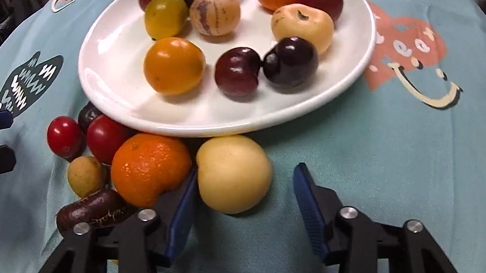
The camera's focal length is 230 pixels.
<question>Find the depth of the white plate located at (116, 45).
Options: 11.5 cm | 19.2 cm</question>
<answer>19.2 cm</answer>
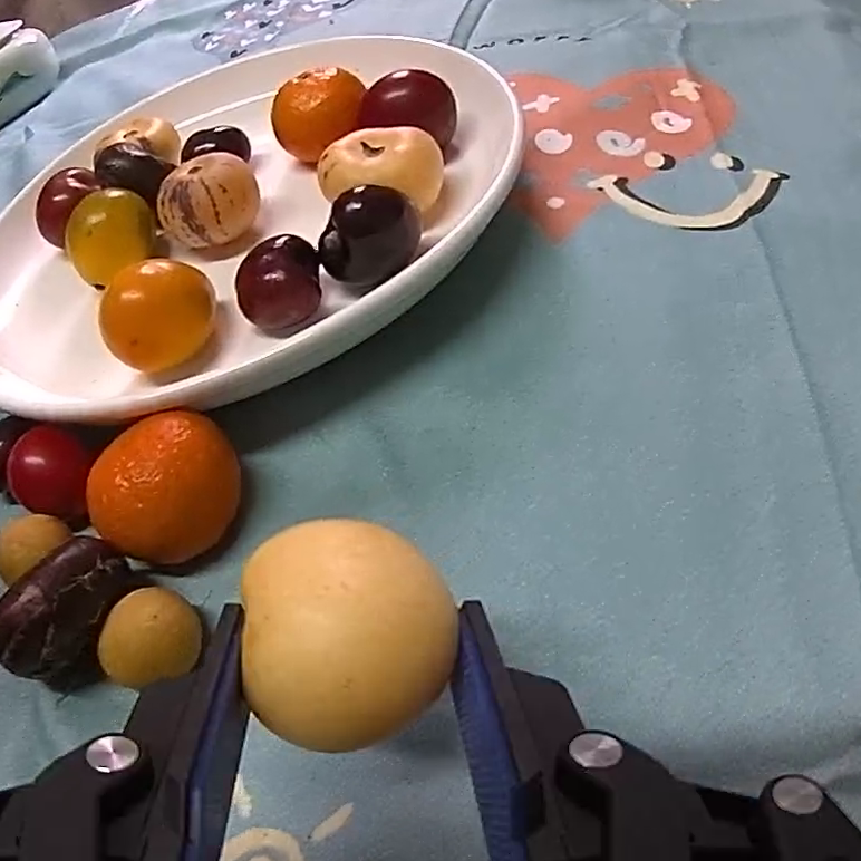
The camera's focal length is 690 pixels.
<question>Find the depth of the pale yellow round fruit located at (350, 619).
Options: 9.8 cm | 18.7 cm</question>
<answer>9.8 cm</answer>
